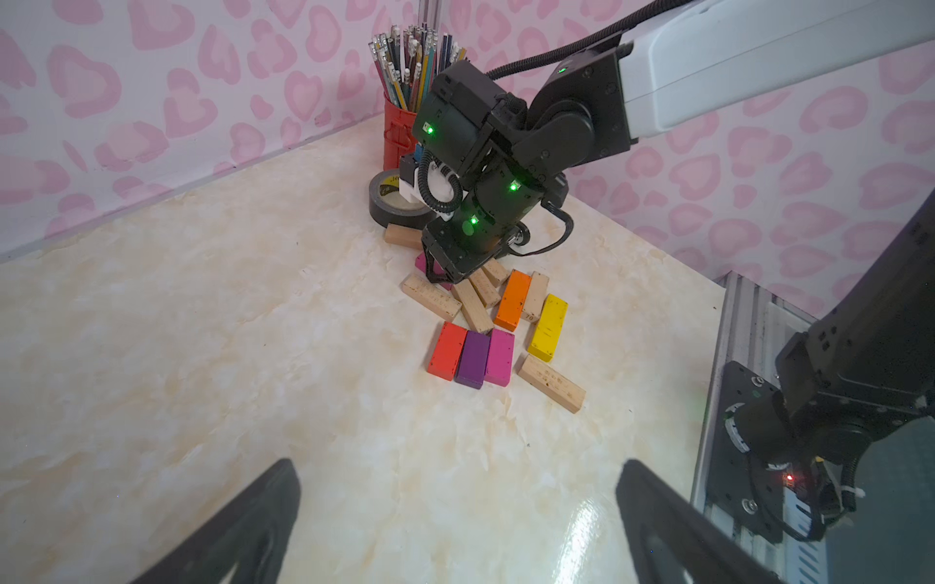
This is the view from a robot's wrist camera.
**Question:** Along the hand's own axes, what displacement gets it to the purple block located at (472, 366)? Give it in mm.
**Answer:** Using the gripper's own axes, the move from the fingertips to the purple block located at (472, 366) is 16 mm right, 148 mm down and 228 mm forward.

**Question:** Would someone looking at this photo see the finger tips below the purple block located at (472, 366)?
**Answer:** Yes.

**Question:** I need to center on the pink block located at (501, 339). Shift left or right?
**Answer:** Right for the pink block located at (501, 339).

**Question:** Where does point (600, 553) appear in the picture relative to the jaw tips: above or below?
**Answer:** Point (600, 553) appears below the jaw tips in the picture.

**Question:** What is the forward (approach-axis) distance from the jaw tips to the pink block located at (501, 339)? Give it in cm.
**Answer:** Roughly 26.1 cm.

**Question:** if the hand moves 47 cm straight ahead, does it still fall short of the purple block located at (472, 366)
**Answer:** No

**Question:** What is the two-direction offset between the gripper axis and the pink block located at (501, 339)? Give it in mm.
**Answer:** To line the gripper up with the pink block located at (501, 339) in its own frame, it should move 52 mm right and 138 mm down.

